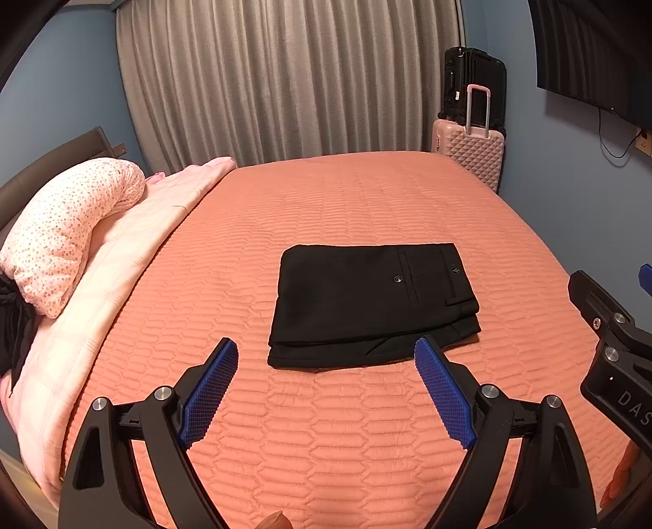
what is distance of the spot at pixel [465, 250] to the camera
Use centimeters.
50.7 cm
Where along the depth axis is the compact stack mid-bed @ [367, 195], counting from the camera? Use centimeters.
74.4 cm
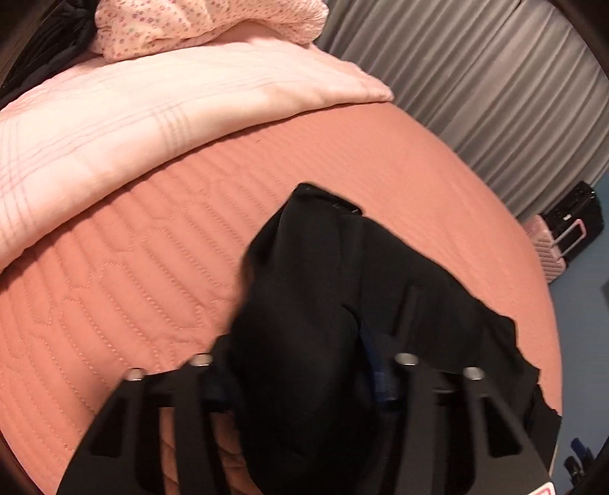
what is distance of the spot at pixel [285, 166] to the camera
Use centimeters.
19.7 cm
Where along the depth axis is the spot at pixel [290, 441], counting from the camera? Use centimeters.
7.0 cm
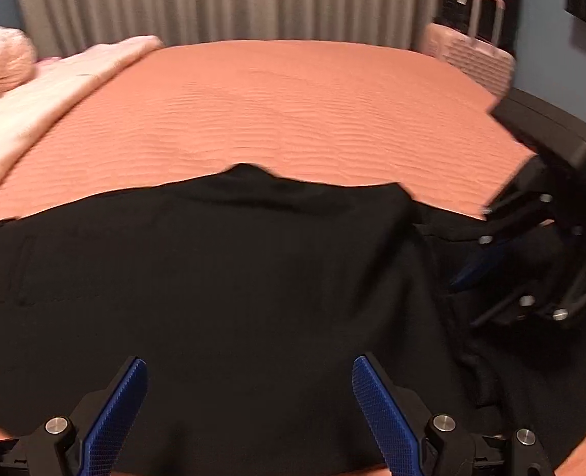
what is distance of the pants @ [189, 302] to the camera
Use centimeters.
18.4 cm
Where along the depth axis is the pink blanket @ [10, 119], counting from the camera? Use centimeters.
41.0 cm
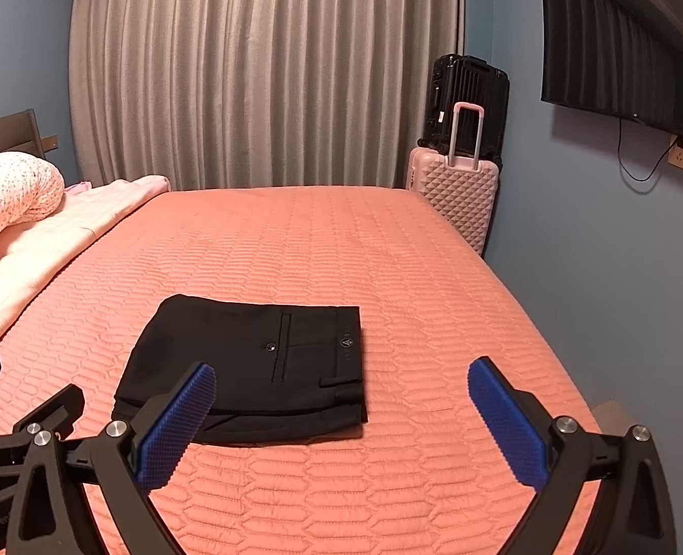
what is distance of the spot at pixel [208, 479] to the camera
Use centimeters.
25.7 cm
Where along the depth axis is the pink suitcase @ [451, 193], counting from the camera? Use centimeters.
130.6 cm
